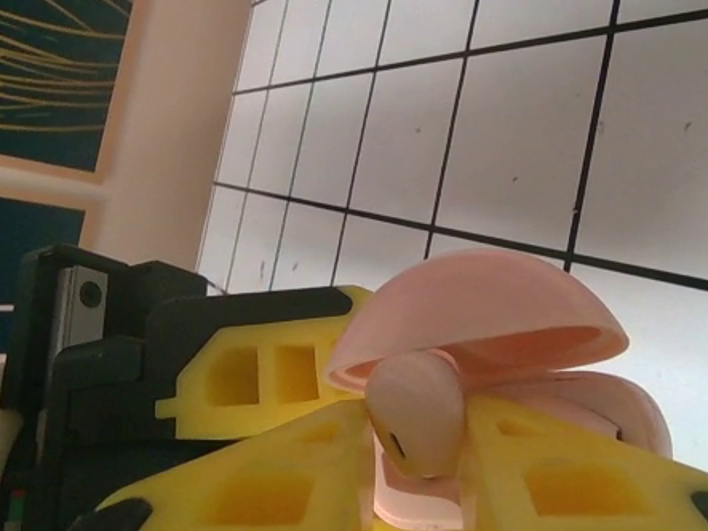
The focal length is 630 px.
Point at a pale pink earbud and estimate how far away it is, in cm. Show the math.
Location: (416, 421)
Endpoints: (404, 352), (432, 477)
Apparent span = √((432 − 404)² + (477 − 352)²) = 128 px
Real span ≈ 1.8 cm
Depth = focal length × real span ÷ apparent span = 630 × 1.8 ÷ 128 = 8.9 cm
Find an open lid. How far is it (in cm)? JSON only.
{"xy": [475, 320], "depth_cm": 8.7}
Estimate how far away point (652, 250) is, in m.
0.237
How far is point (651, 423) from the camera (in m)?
0.092
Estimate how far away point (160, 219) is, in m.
0.733
